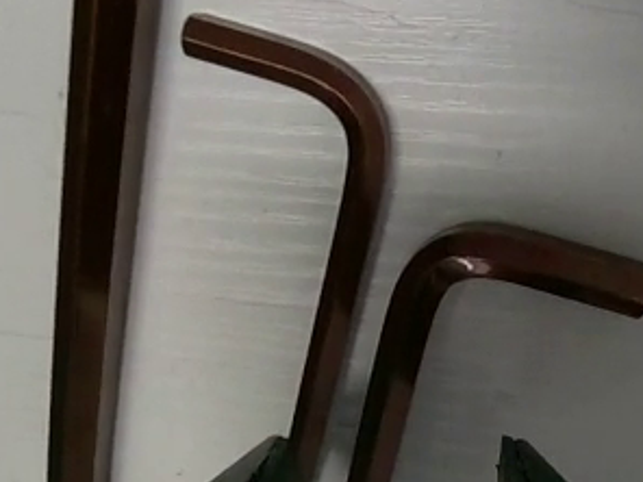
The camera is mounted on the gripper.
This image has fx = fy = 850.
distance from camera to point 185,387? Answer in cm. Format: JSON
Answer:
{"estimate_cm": 17}
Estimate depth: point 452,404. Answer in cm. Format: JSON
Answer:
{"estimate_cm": 15}
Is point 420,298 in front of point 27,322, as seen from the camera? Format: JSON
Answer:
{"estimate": true}
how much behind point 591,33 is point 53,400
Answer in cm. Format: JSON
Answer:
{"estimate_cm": 5}
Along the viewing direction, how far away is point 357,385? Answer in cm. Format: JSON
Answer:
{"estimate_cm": 16}
